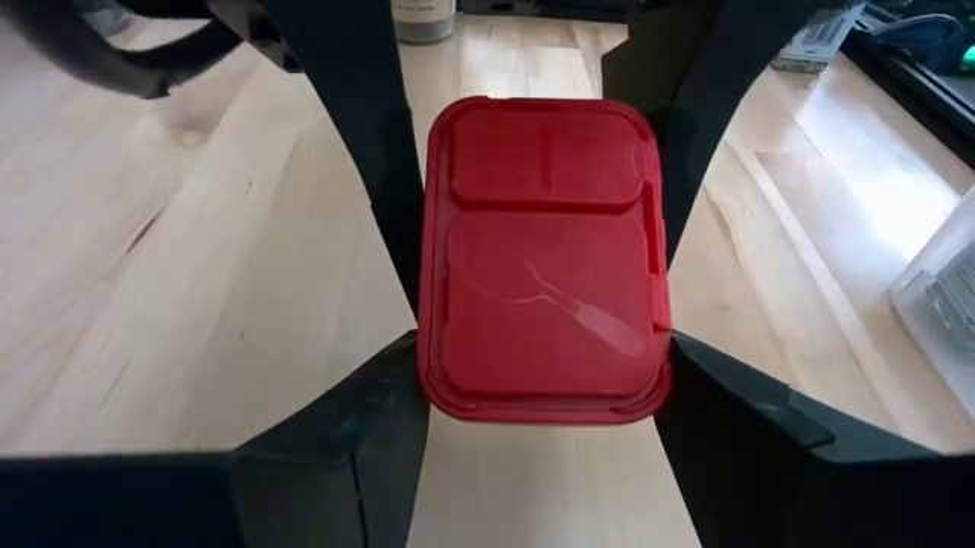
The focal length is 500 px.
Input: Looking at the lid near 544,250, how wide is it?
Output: ~4.4 cm
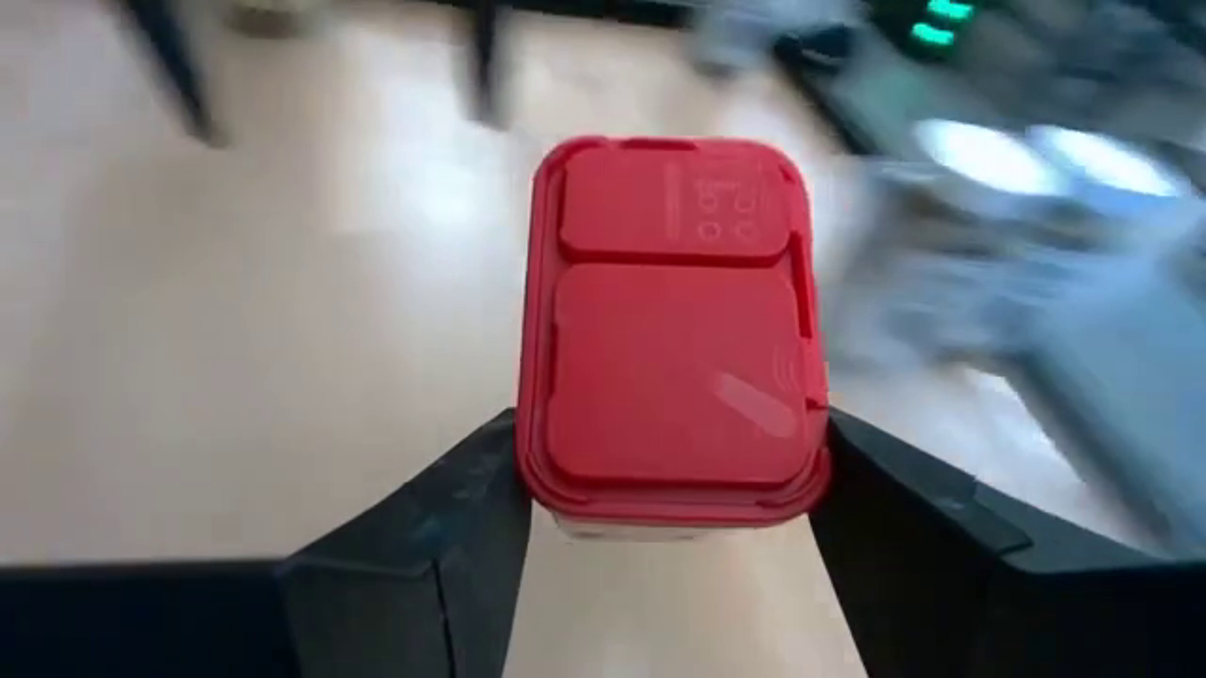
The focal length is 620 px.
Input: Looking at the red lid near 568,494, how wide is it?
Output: ~4.4 cm
